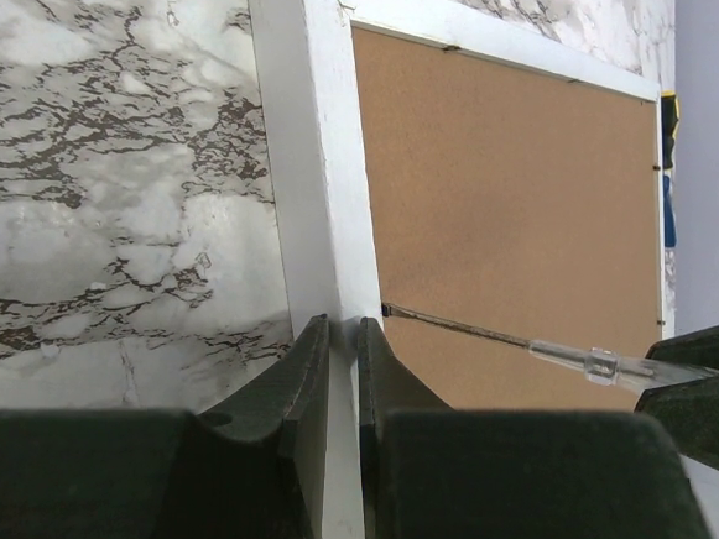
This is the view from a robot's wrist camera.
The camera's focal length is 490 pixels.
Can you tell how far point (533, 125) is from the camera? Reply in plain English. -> Point (533, 125) sits about 9.7 inches away.
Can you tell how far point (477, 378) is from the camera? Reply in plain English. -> Point (477, 378) sits about 8.6 inches away.
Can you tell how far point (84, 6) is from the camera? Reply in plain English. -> Point (84, 6) sits about 4.5 inches away.
